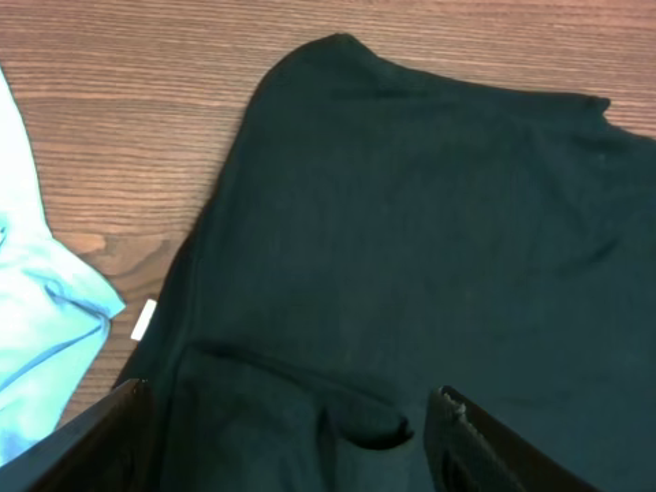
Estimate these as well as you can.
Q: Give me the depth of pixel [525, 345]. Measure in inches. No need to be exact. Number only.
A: 12
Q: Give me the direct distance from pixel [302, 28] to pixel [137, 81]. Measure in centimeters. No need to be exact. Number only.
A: 12
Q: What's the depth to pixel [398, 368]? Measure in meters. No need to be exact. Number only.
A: 0.29
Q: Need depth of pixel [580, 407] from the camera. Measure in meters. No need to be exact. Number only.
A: 0.31
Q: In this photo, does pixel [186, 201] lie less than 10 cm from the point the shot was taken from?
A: Nope.
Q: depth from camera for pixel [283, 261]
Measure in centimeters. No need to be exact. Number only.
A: 28
